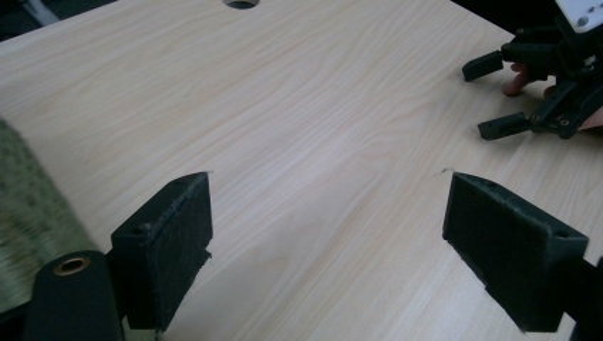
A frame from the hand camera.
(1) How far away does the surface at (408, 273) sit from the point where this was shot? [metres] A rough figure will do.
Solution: 0.24 m
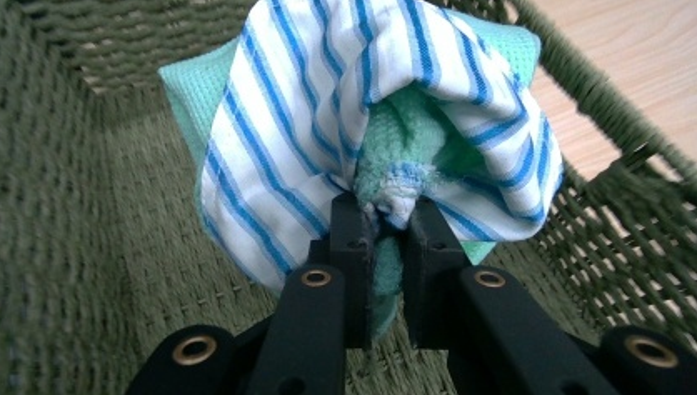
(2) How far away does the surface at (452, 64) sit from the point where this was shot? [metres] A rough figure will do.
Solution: 0.07 m
